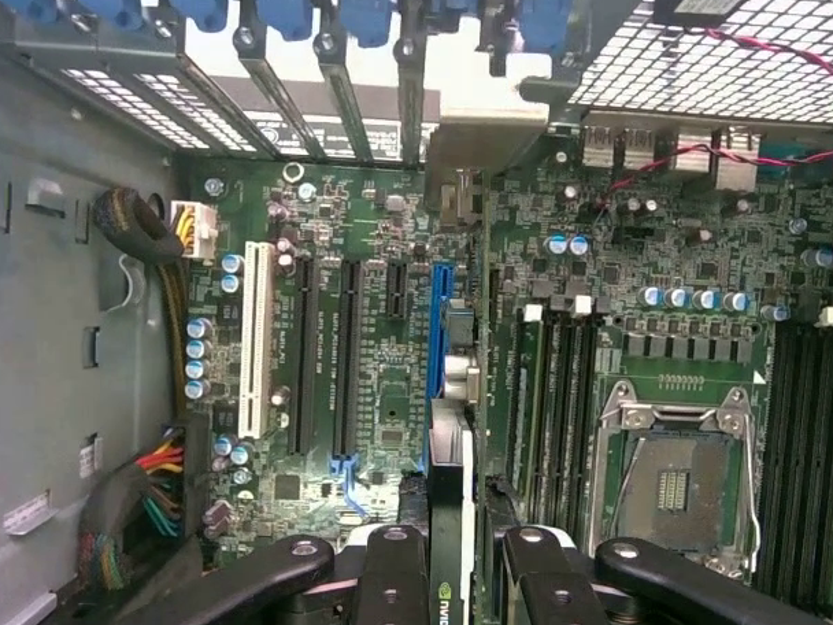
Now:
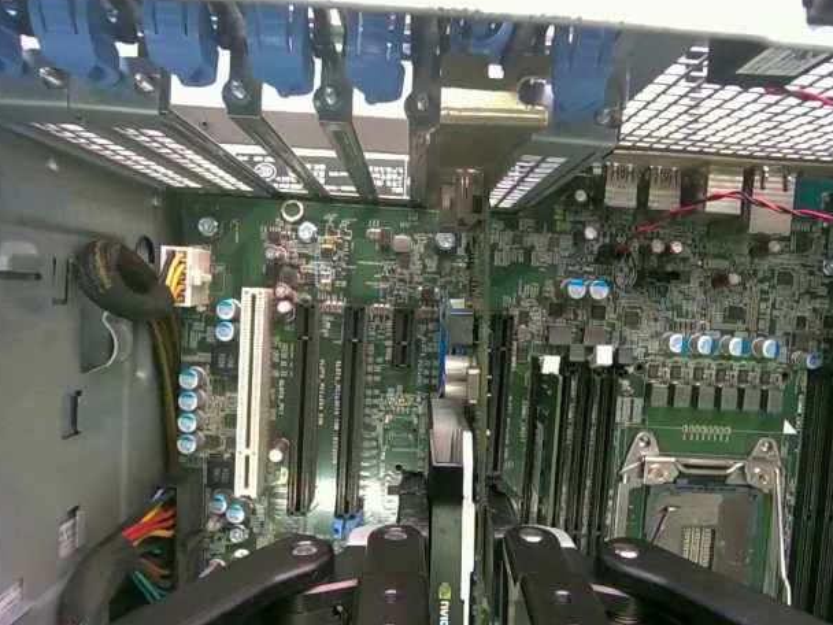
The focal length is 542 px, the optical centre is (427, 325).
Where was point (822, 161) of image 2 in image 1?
[783, 120]
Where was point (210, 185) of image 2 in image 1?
[217, 145]
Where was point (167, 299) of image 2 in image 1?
[178, 247]
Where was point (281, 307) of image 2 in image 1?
[282, 260]
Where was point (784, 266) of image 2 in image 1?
[753, 225]
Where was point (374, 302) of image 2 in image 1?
[369, 258]
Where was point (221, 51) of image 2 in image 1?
[231, 1]
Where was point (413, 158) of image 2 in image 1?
[403, 112]
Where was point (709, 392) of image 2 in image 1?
[682, 343]
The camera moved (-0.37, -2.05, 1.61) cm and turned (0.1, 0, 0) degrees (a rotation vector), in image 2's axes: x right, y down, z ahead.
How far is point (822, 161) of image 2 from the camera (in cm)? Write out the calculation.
Match in image 1: (783, 120)
Lens distortion: small
With the camera's turn undone = (783, 120) rotated by (-0.1, 0, 0) degrees = (783, 121)
Parallax in y = 121 - 161 = -40 px
Pixels from centre = 121 - 325 = -204 px
Depth = (focal length * move down - pixels from centre * move ahead) / parallax = (542 * (-2.05) - (-204) * 1.61) / (-40) = (-1111.1 - (-328.44)) / (-40) = -782.66 / (-40) = 19.6 cm
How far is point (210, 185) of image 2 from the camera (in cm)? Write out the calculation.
Match in image 1: (217, 145)
Lens distortion: small
With the camera's turn undone = (217, 145) rotated by (-0.1, 0, 0) degrees = (217, 146)
Parallax in y = 146 - 185 = -39 px
Pixels from centre = 146 - 325 = -179 px
Depth = (focal length * move down - pixels from centre * move ahead) / parallax = (542 * (-2.05) - (-179) * 1.61) / (-39) = (-1111.1 - (-288.19)) / (-39) = -822.91 / (-39) = 21.1 cm
